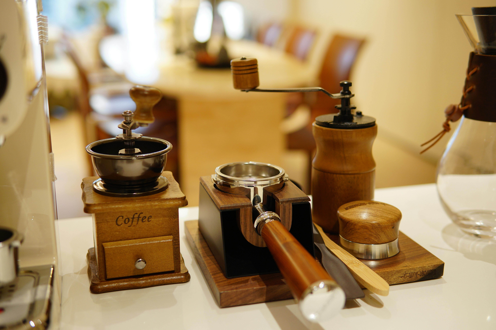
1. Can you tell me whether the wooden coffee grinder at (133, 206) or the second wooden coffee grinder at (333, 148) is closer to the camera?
wooden coffee grinder
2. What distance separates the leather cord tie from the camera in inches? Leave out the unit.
27.5
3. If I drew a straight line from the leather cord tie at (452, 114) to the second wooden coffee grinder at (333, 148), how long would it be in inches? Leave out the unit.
5.3
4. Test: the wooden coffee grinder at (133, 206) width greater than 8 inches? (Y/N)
N
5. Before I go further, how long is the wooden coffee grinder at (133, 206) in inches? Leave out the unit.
6.9
